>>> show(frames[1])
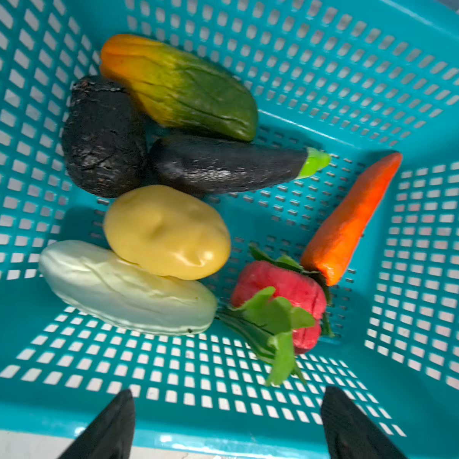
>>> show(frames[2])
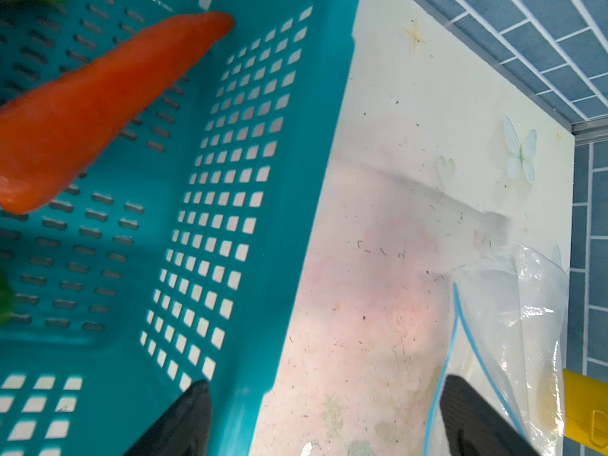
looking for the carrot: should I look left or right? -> Left
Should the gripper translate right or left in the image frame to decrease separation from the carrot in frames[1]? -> Right
